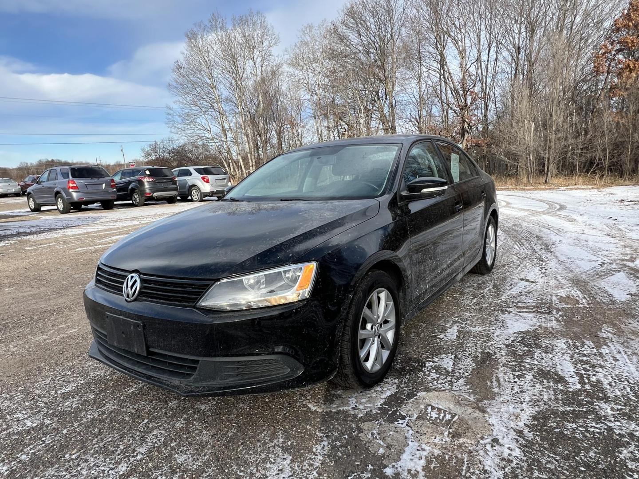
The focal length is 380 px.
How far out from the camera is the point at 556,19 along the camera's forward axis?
23375mm

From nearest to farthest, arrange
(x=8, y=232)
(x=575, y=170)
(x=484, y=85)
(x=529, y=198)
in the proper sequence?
(x=8, y=232) → (x=529, y=198) → (x=575, y=170) → (x=484, y=85)

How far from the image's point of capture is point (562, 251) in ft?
17.7

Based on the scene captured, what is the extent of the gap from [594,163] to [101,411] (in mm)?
25615

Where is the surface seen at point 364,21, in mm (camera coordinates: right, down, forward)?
(3240, -15657, 27047)

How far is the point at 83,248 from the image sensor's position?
7293 millimetres

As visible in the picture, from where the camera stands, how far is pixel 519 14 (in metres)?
26.7

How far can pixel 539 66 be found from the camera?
24.6 meters

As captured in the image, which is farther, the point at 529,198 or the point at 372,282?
the point at 529,198

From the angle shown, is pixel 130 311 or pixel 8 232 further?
pixel 8 232

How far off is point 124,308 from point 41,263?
18.2 feet

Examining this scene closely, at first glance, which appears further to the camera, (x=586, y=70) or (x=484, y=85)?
(x=484, y=85)

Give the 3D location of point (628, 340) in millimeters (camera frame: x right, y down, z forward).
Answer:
(2257, 738, 2750)

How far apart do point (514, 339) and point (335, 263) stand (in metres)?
1.74

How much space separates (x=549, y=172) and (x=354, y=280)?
2287cm

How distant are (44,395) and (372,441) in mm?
2100

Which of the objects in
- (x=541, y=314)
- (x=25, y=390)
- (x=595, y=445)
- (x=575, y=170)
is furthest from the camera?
(x=575, y=170)

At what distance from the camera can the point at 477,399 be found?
215cm

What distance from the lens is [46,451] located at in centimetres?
190

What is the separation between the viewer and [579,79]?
73.6 ft

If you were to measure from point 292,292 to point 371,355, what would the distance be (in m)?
0.76

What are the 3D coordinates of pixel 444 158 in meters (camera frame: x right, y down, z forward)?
(1.25, -0.81, 3.76)

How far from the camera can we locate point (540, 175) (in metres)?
22.0
